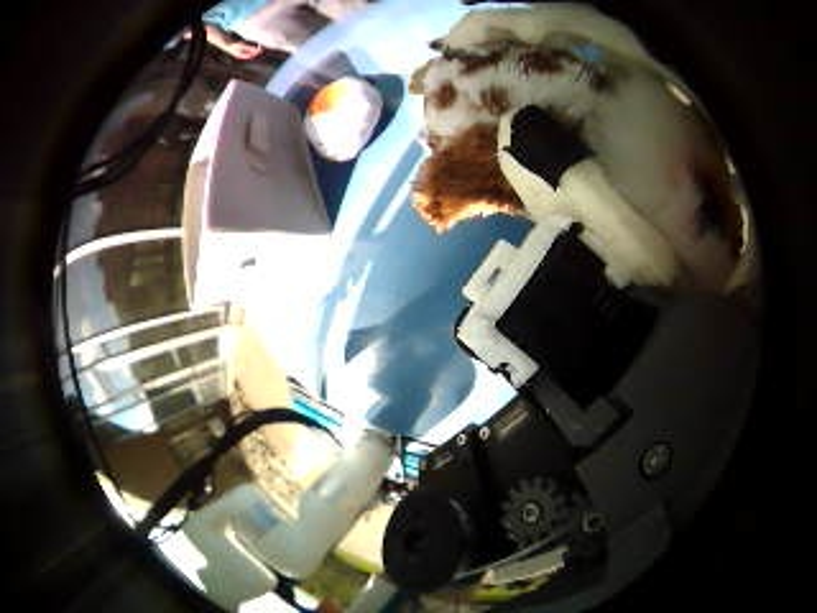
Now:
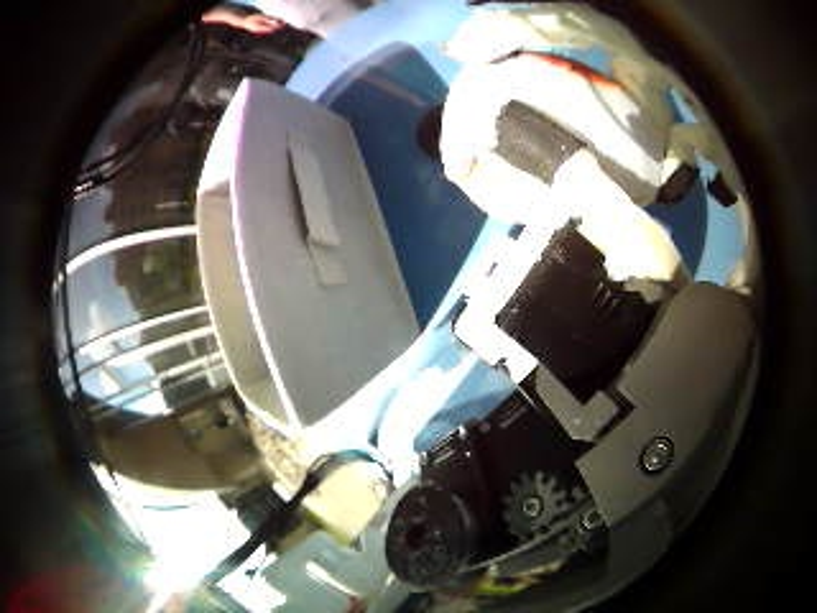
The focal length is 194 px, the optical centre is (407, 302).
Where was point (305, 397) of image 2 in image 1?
[218, 209]
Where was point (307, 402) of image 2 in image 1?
[218, 213]
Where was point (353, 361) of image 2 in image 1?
[259, 212]
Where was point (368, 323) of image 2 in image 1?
[280, 199]
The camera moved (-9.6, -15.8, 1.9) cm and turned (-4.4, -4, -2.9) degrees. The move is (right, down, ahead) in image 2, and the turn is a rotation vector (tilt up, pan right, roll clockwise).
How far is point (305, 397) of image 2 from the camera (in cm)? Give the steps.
In image 1: (218, 209)
Lens distortion: too large to triangulate
Depth ≈ 10.1 cm
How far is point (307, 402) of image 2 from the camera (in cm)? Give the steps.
In image 1: (218, 213)
Lens distortion: too large to triangulate
Depth ≈ 10.2 cm
